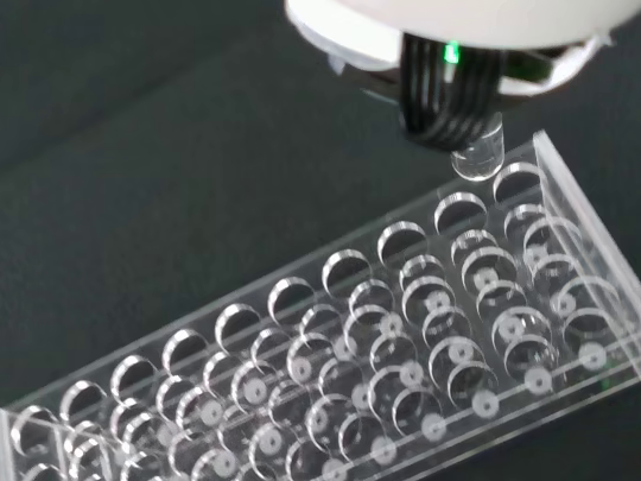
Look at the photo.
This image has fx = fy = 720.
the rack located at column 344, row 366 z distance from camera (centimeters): 33.7
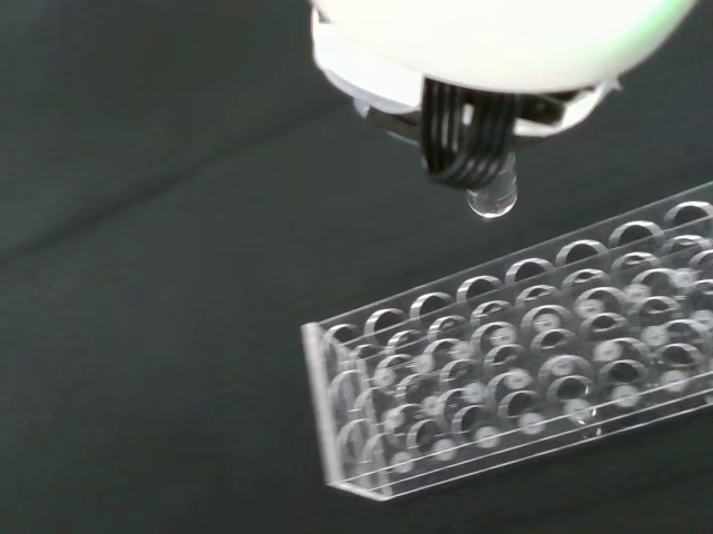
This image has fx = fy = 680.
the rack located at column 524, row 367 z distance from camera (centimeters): 36.6
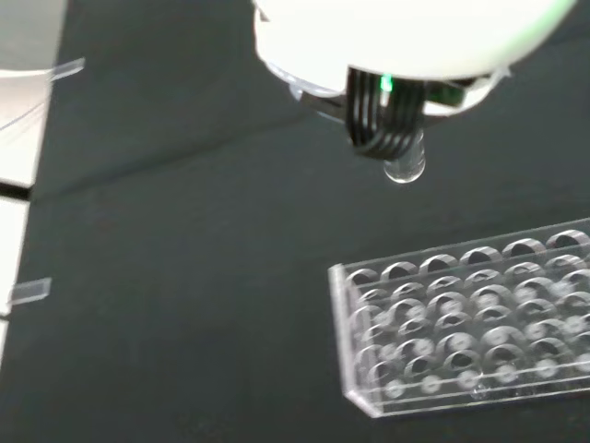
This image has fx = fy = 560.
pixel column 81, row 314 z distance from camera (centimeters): 49.2
